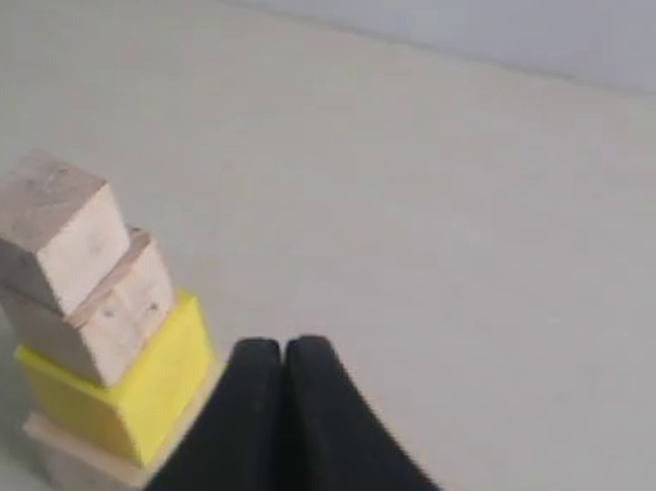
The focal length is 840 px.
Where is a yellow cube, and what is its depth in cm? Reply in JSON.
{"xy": [126, 420], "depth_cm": 36.5}
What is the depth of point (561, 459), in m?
0.46
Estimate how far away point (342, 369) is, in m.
0.10
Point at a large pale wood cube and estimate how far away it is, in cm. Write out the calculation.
Location: (50, 233)
Edges: (2, 182), (100, 279)
Size in pixels = sqrt((100 - 2)^2 + (279 - 182)^2) = 138 px
Physical size: about 5.3 cm
Depth = focal length * physical size / size in pixels = 840 * 5.3 / 138 = 32.3 cm
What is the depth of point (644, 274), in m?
0.53
